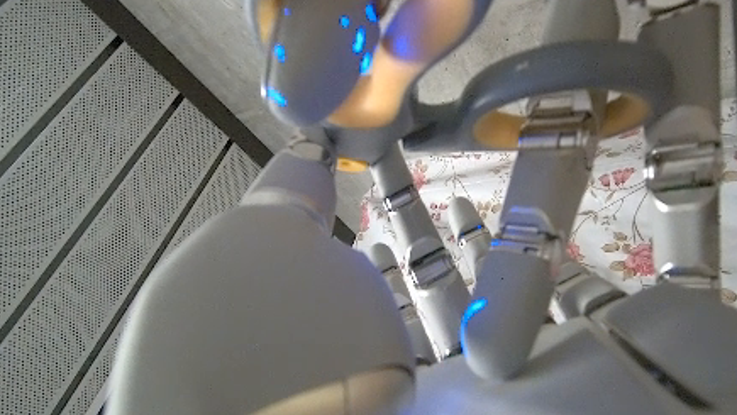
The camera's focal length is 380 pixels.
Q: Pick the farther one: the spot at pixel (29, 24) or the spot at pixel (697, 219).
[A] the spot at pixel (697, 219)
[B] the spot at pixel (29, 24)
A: B
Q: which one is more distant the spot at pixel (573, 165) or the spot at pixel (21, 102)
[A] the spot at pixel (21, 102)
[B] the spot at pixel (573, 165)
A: A
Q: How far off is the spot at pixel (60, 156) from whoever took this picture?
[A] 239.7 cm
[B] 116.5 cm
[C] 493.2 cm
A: B
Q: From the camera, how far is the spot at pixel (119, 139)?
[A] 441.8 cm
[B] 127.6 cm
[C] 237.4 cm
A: B
